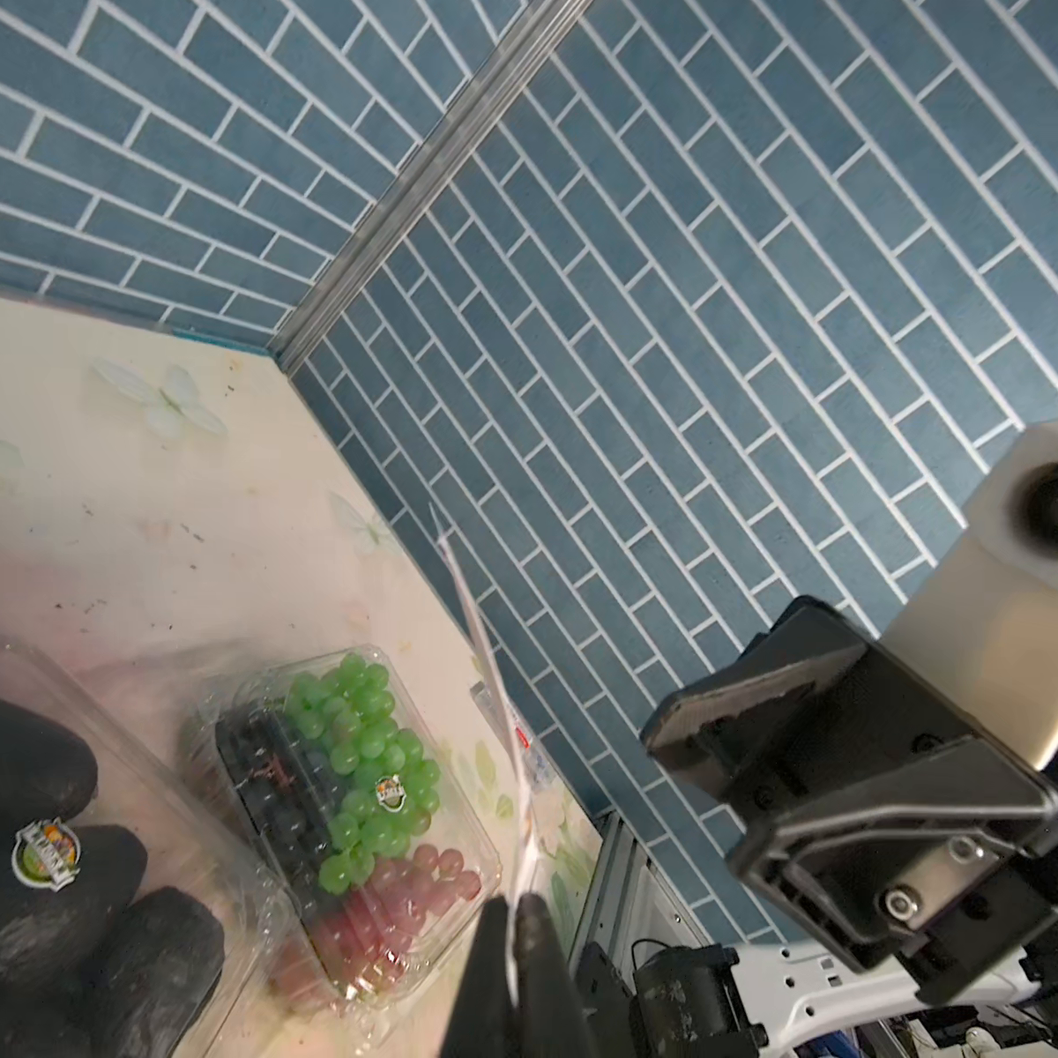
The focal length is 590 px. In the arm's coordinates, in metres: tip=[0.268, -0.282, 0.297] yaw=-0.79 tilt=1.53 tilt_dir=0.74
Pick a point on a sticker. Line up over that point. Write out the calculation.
Sticker: at (48, 846)
Spot straight below the gripper: (514, 902)
Error right in the image ~ -0.043 m
Error up in the image ~ 0.083 m
Image right, in the arm's axes = (cos(yaw), sin(yaw)) = (cos(-0.79), sin(-0.79)) = (0.704, -0.710)
Image up, in the arm's axes = (-sin(yaw), cos(yaw)) = (0.710, 0.704)
Move = error right * image right + error up * image up = -0.043 * (0.704, -0.710) + 0.083 * (0.710, 0.704) = (0.029, 0.089) m
Target = tip + move = (0.268, -0.282) + (0.029, 0.089) = (0.297, -0.193) m
Length of the move = sqrt(0.029**2 + 0.089**2) = 0.094 m
Lined up before the move (within 0.02 m)? 0.094 >= 0.02, so no
